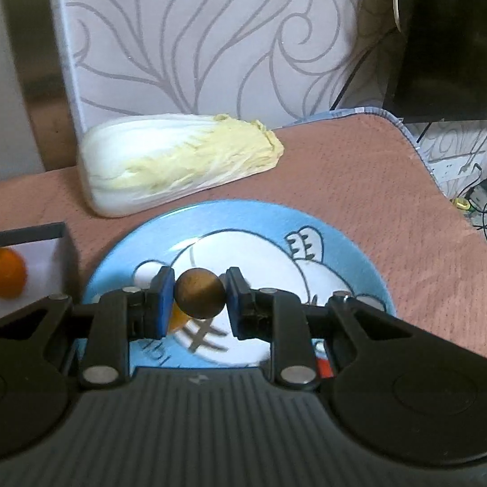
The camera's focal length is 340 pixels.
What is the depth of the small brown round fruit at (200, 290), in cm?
14.0
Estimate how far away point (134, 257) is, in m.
0.234
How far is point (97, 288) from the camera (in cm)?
20.5
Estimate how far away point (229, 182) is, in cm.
32.6
